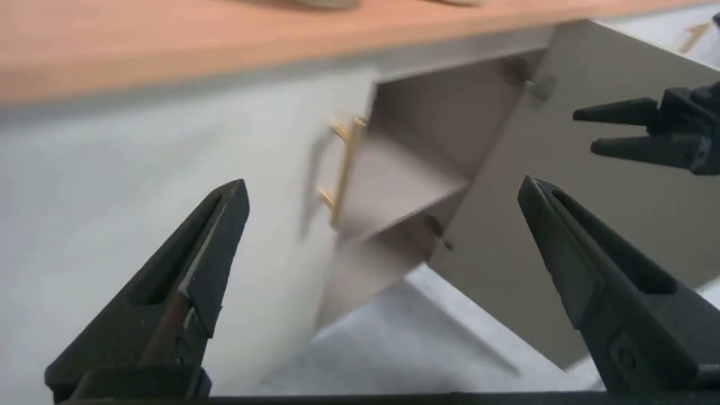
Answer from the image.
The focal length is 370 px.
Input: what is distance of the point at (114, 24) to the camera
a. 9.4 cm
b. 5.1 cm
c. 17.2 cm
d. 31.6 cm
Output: c
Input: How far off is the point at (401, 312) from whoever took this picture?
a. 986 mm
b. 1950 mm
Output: a
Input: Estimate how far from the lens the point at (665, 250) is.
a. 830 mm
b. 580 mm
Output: b
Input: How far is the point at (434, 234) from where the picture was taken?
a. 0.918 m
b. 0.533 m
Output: a
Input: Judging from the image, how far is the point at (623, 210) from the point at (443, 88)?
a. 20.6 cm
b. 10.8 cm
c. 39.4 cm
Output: c
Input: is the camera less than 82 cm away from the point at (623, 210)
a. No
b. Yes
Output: b
